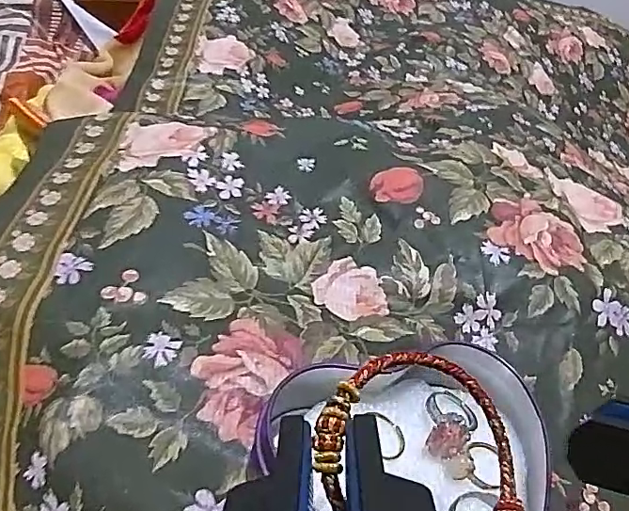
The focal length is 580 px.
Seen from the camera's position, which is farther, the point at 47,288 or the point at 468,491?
the point at 47,288

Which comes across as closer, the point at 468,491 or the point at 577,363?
the point at 468,491

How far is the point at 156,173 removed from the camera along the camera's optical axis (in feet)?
0.921

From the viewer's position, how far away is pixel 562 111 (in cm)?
65.6

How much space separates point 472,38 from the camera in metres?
0.669

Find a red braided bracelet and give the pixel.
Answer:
(508,509)

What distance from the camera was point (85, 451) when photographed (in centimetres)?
17.8

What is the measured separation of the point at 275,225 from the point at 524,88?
19.30 inches

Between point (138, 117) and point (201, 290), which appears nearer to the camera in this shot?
point (201, 290)

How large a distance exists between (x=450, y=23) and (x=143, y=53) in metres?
0.390

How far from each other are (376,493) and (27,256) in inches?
8.18

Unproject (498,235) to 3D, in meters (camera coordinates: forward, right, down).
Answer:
(0.275, 0.091, -0.010)

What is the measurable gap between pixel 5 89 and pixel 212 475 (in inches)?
30.32

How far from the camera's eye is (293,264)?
26.0cm

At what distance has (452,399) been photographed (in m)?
0.197

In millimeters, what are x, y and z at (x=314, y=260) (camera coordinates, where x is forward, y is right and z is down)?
(264, 0, 2)

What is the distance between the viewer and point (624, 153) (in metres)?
0.668

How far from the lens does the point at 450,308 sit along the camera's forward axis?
0.257 m
